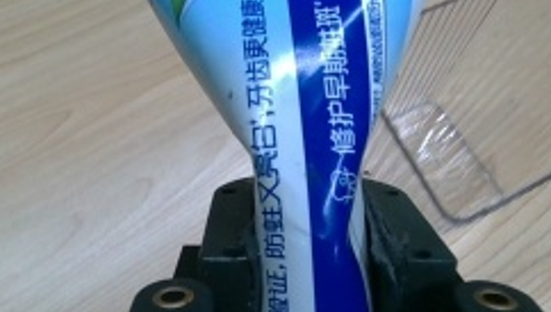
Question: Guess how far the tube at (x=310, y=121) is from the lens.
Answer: The tube at (x=310, y=121) lies at roughly 8.2 centimeters from the camera.

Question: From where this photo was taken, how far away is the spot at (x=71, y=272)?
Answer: The distance between the lens and the spot at (x=71, y=272) is 24.6 centimeters.

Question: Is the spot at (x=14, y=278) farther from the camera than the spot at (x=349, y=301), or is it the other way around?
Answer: Given the spot at (x=14, y=278) and the spot at (x=349, y=301), the farther one from the lens is the spot at (x=14, y=278).

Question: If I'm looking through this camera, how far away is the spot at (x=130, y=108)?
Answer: Looking through the camera, the spot at (x=130, y=108) is about 29.2 centimeters away.

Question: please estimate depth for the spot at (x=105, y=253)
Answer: Seen from the camera, the spot at (x=105, y=253) lies at a depth of 25.3 centimeters.

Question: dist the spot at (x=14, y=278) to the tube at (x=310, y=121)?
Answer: distance from the spot at (x=14, y=278) to the tube at (x=310, y=121) is roughly 22.1 centimeters

